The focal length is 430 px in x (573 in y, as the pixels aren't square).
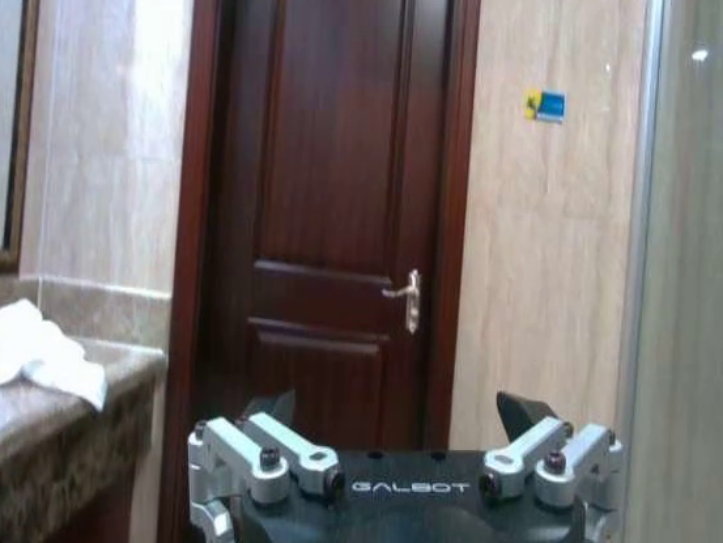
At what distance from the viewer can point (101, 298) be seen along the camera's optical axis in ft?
4.063

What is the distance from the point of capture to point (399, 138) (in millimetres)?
1358

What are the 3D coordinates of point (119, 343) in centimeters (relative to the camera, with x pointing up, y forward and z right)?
(-15.3, 123.7, -68.8)

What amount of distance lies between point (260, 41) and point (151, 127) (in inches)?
15.23

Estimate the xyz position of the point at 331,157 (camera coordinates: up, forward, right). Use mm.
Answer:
(271, 1360, -96)

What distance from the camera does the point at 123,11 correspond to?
4.100ft

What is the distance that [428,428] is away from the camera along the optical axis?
1254 millimetres

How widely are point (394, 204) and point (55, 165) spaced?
0.991 m

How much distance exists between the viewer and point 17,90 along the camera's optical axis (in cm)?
110.9

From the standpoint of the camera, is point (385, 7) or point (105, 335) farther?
point (385, 7)

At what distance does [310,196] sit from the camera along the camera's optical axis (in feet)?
4.464

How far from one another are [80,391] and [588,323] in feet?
4.319

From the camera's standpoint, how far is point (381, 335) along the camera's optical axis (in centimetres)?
136.4

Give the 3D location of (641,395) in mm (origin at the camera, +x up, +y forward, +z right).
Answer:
(-277, 1244, 831)

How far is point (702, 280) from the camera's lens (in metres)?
1.156

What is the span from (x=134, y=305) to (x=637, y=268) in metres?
1.478

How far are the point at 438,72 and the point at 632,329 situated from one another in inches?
32.80

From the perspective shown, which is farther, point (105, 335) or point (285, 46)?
point (285, 46)

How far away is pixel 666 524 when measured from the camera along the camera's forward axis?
1.156 meters

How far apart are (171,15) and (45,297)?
27.76 inches
